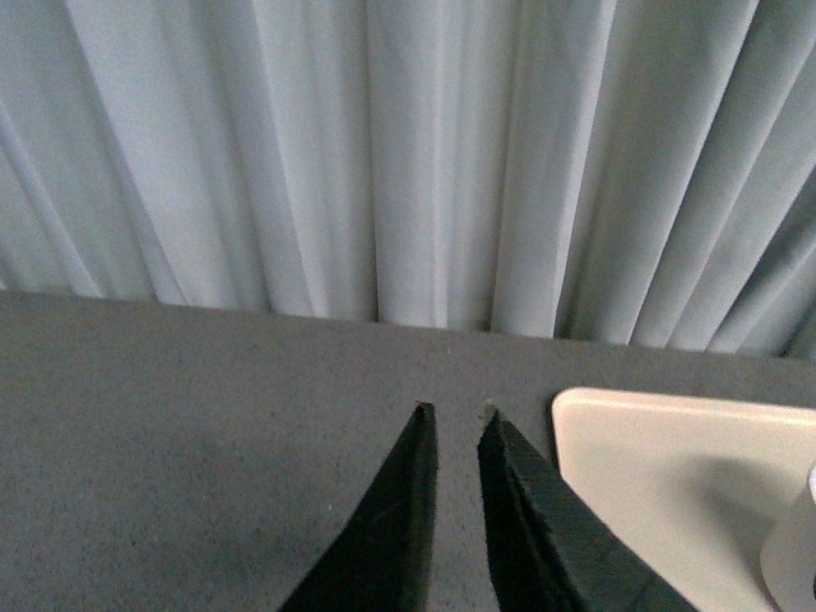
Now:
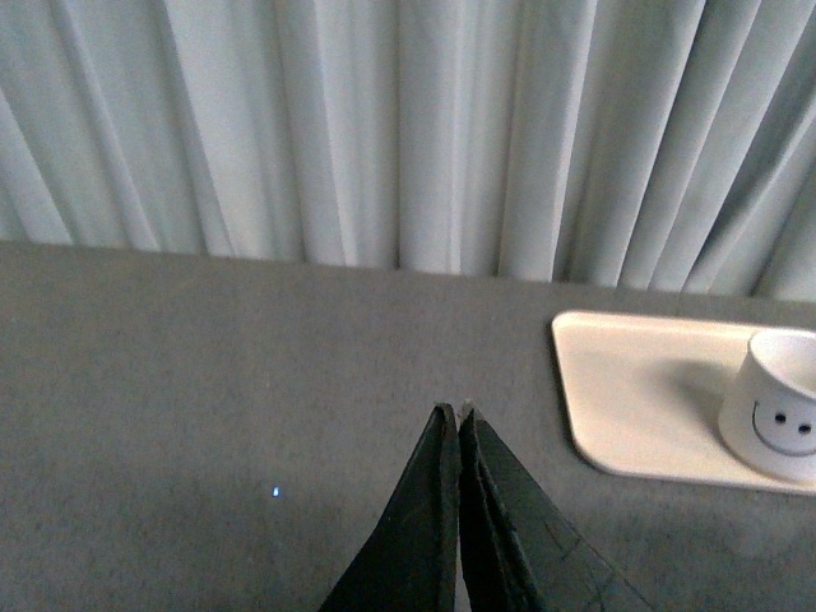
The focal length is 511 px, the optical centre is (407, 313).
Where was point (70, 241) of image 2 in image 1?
[4, 286]
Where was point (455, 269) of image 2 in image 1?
[441, 325]
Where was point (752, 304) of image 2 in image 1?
[791, 367]
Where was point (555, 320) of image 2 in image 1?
[556, 399]
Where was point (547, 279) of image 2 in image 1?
[548, 337]
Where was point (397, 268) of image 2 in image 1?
[373, 322]
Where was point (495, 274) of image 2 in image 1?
[487, 330]
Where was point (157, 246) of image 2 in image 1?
[100, 295]
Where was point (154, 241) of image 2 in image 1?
[97, 290]
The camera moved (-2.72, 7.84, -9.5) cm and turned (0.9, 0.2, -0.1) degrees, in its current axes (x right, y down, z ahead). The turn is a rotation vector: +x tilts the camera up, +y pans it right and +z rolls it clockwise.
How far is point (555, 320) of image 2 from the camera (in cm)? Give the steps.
In image 1: (556, 399)
Lens distortion: small
With the camera's turn undone = (556, 399) rotated by (-0.9, -0.2, 0.1) degrees = (554, 407)
Shift in y = 407 - 320 = 87 px
Pixels from centre = 407 - 313 = 94 px
Depth = (focal length * move down - pixels from centre * move ahead) / shift = (511 * 7.84 - 94 * (-9.5)) / 87 = (4006.24 - (-893)) / 87 = 4899.24 / 87 = 56.3 cm
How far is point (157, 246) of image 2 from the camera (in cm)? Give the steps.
In image 1: (100, 295)
Lens distortion: small
With the camera's turn undone = (100, 295) rotated by (-0.9, -0.2, 0.1) degrees = (98, 302)
Shift in x = 98 - 157 = -59 px
Pixels from centre = 98 - 407 = -309 px
Depth = (focal length * move right - pixels from centre * move ahead) / shift = (511 * (-2.72) - (-309) * (-9.5)) / (-59) = (-1389.92 - 2935.5) / (-59) = -4325.42 / (-59) = 73.3 cm
